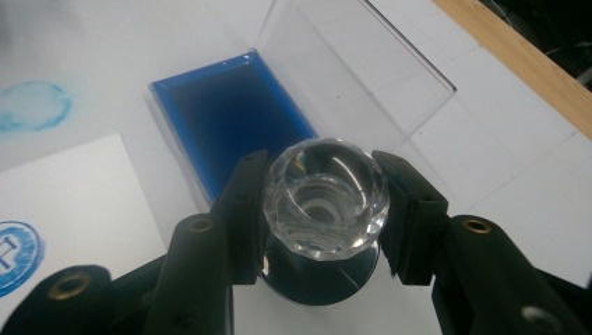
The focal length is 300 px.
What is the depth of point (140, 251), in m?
0.18
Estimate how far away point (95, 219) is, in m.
0.18
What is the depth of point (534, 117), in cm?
27.5
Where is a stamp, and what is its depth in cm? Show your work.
Pixel: (21, 243)
Endpoints: (22, 222), (22, 284)
Apparent size = 284 - 222 = 62 px
Physical size ≈ 3.5 cm
Distance = focal length × physical size / apparent size = 300 × 3.5 / 62 = 16.9 cm
